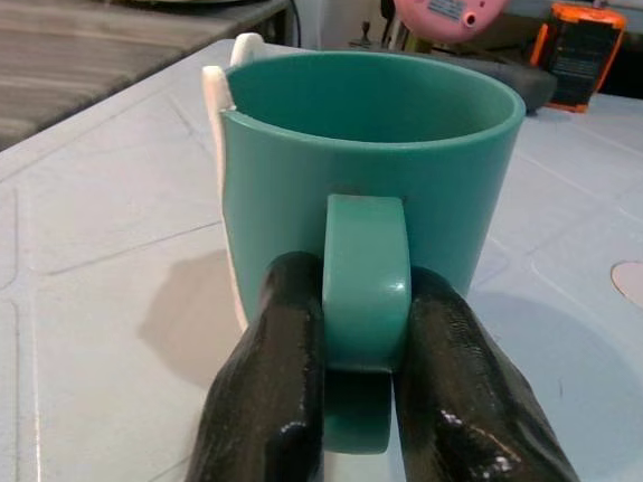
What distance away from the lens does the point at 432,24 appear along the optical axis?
0.449 meters

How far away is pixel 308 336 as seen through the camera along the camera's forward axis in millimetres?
65

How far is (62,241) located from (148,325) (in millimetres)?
74

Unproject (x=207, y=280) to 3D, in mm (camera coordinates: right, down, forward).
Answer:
(-50, 17, 197)

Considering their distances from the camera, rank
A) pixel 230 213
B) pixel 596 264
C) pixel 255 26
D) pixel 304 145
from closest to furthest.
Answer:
1. pixel 304 145
2. pixel 230 213
3. pixel 596 264
4. pixel 255 26

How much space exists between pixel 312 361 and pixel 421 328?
0.059ft

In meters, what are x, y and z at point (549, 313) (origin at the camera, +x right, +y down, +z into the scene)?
(0.102, 0.032, 0.198)

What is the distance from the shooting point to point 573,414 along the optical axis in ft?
0.511

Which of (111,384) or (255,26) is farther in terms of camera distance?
(255,26)

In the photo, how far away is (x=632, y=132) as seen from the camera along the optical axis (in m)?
0.413

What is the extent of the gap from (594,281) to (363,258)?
0.193 metres

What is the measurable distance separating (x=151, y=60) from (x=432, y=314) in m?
0.456

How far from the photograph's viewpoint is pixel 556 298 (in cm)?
20.7

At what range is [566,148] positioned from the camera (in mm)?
365

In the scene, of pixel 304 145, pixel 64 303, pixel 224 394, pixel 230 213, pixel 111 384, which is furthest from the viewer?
pixel 64 303

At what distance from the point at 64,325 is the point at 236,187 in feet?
0.356

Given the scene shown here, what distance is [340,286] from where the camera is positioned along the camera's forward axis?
7.3 cm

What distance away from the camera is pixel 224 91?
0.340 ft

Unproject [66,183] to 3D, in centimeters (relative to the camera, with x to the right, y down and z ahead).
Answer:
(-14.2, -3.2, 25.2)

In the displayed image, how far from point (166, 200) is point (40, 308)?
89 millimetres

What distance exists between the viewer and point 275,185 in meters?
0.096

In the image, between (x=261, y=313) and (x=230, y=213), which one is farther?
(x=230, y=213)

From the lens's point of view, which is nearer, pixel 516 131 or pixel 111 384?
pixel 516 131
